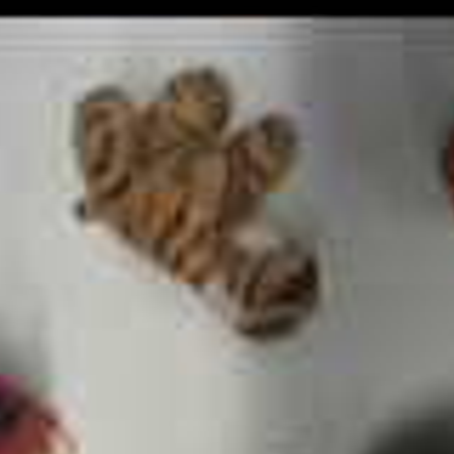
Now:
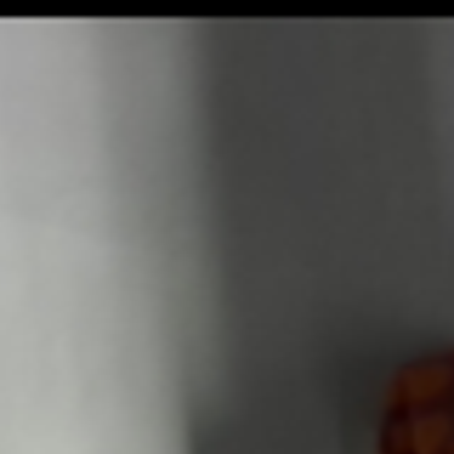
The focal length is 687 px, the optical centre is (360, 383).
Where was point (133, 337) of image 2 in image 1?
[373, 86]
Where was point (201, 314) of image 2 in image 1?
[405, 79]
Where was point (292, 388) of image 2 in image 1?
[442, 119]
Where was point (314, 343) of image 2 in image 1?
out of view
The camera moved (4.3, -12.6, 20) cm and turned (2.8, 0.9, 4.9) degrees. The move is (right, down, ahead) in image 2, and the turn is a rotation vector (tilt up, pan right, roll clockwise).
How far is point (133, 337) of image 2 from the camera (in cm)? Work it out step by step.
Match in image 1: (373, 86)
Lens distortion: small
Corrected for the turn = (373, 86) rotated by (-2.8, -0.9, -4.9) degrees = (339, 125)
Shift in y = 125 - 337 = -212 px
Pixels from centre = 125 - 383 = -258 px
Depth = (focal length × move down - pixels from centre × move ahead) / shift = (687 × (-12.6) - (-258) × 20) / (-212) = (-8656.2 - (-5160)) / (-212) = -3496.2 / (-212) = 16.5 cm
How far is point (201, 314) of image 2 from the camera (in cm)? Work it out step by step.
Match in image 1: (405, 79)
Lens distortion: small
Corrected for the turn = (405, 79) rotated by (-2.8, -0.9, -4.9) degrees = (369, 116)
Shift in y = 116 - 314 = -198 px
Pixels from centre = 116 - 383 = -267 px
Depth = (focal length × move down - pixels from centre × move ahead) / shift = (687 × (-12.6) - (-267) × 20) / (-198) = (-8656.2 - (-5340)) / (-198) = -3316.2 / (-198) = 16.7 cm
